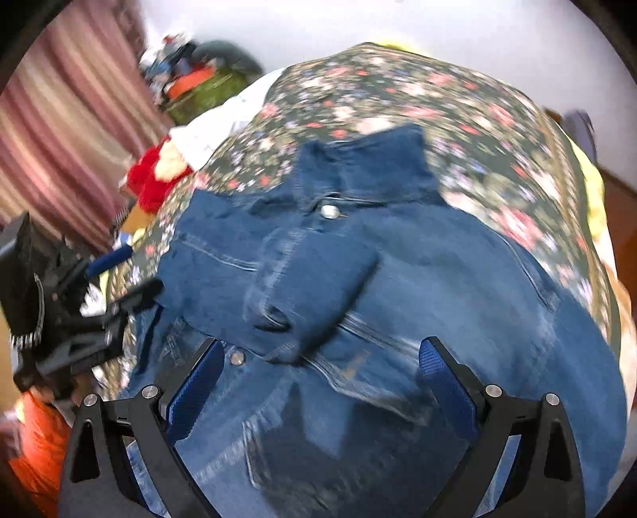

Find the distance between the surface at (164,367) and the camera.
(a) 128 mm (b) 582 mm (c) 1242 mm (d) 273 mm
d
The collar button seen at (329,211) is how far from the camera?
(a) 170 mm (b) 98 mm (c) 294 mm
c
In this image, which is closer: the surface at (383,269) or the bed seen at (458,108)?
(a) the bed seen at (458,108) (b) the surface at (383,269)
b
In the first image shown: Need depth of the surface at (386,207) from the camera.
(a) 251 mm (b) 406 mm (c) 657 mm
a
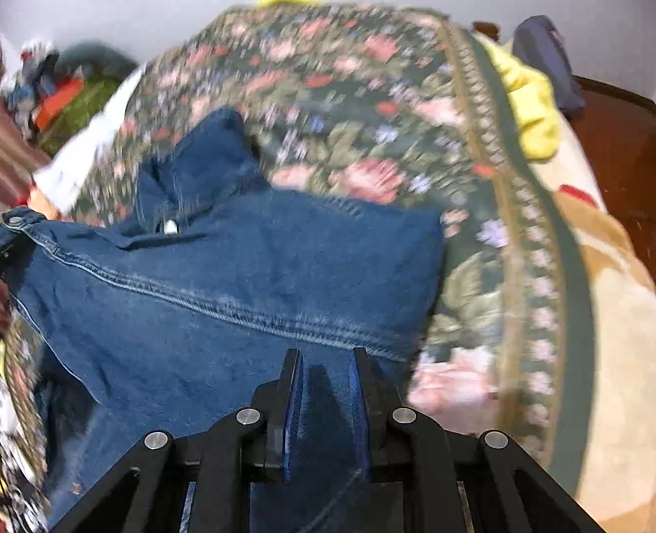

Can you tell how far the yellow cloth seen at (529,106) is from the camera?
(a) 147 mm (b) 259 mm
b
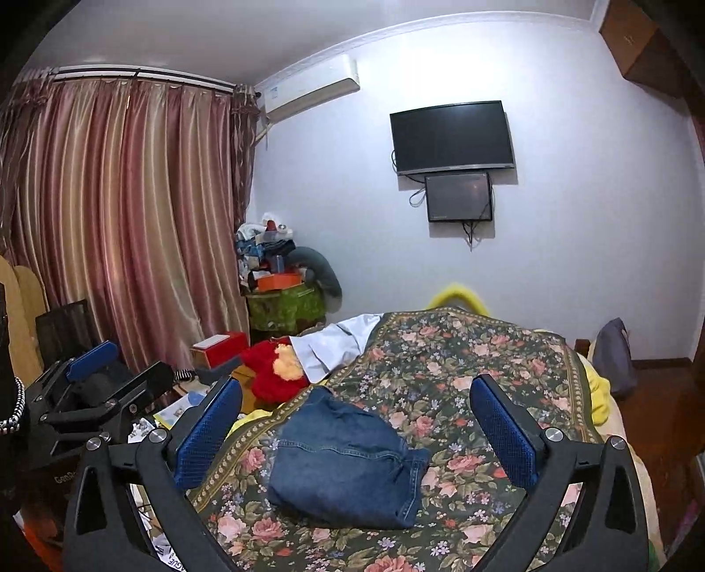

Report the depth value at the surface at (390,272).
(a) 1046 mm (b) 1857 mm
b
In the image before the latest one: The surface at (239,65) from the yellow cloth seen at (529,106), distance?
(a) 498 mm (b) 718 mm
a
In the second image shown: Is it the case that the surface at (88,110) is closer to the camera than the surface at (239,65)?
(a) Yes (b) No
b
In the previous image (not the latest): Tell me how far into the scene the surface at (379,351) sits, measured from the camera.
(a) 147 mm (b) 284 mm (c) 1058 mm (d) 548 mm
a
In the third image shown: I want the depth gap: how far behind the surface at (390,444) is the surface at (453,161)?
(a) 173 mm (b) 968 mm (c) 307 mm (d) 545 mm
b
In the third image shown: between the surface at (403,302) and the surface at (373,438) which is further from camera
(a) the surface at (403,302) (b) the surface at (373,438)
a
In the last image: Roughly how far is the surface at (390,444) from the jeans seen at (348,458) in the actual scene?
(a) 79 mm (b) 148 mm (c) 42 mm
a
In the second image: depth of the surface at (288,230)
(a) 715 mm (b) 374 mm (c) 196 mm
c
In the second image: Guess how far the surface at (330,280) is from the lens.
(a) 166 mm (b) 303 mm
a
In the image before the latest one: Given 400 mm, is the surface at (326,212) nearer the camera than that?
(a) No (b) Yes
b
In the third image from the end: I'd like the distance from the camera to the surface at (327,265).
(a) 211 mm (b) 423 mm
a
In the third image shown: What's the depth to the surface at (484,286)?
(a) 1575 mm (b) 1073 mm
a
